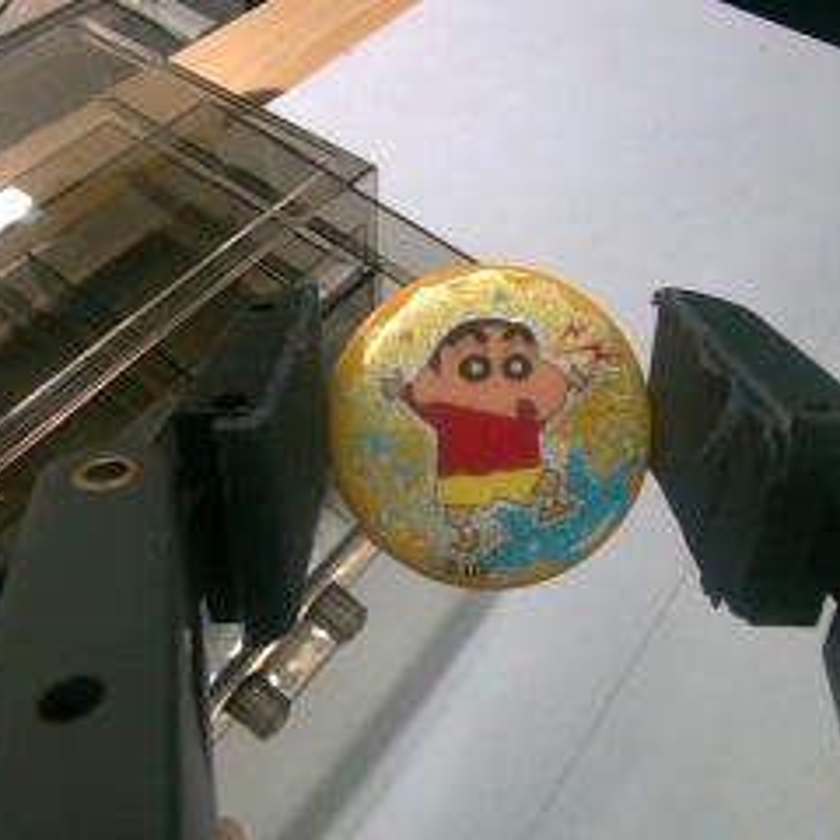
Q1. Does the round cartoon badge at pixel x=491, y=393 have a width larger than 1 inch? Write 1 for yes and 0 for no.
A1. 1

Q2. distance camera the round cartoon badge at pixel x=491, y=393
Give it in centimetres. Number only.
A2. 9.2

